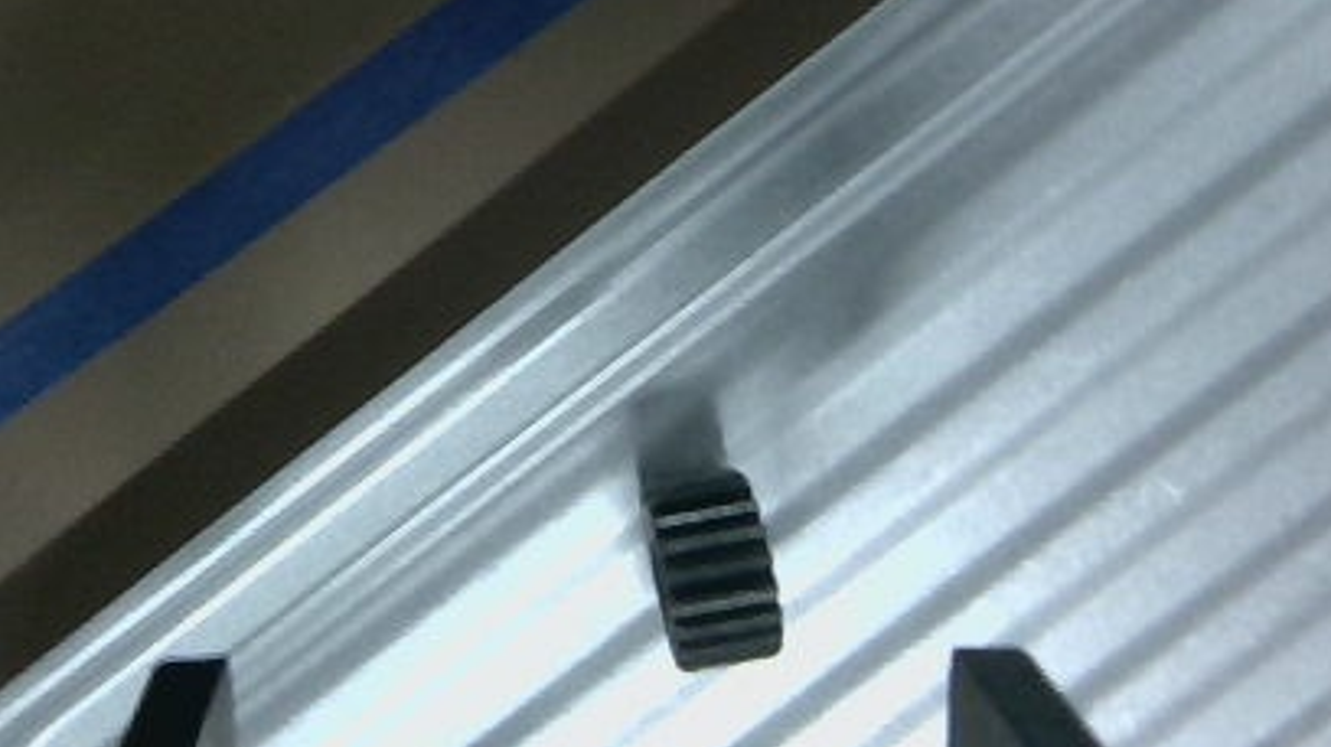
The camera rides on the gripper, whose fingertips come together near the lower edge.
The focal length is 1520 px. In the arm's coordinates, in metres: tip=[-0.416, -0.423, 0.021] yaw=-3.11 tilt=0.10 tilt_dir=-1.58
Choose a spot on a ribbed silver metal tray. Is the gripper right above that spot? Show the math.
Ribbed silver metal tray: at (1087, 301)
Going straight down, the gripper lands at: (567, 630)
Error right in the image ≈ 0.064 m
Error up in the image ≈ 0.040 m
Image right, in the arm's axes = (cos(yaw), sin(yaw)) = (cos(-3.11), sin(-3.11)) = (-1.000, -0.032)
Image up, in the arm's axes = (-sin(yaw), cos(yaw)) = (0.032, -1.000)
Move = error right × image right + error up × image up = 0.064 × (-1.000, -0.032) + 0.040 × (0.032, -1.000) = (-0.063, -0.042) m
New position = tip + move = (-0.416, -0.423) + (-0.063, -0.042) = (-0.479, -0.465) m
Distance to move = √((-0.063)² + (-0.042)²) = 0.076 m
Lined up (within 0.02 m)? 0.076 ≥ 0.02, so no
